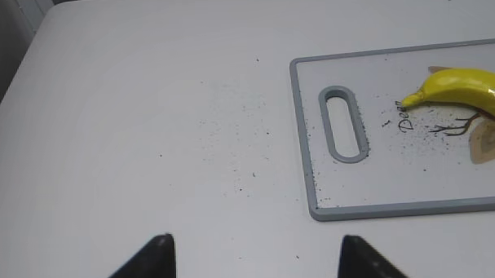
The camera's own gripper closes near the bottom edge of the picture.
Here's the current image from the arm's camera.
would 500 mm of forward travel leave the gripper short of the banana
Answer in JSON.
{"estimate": false}
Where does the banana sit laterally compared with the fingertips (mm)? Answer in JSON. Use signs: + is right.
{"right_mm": 228}
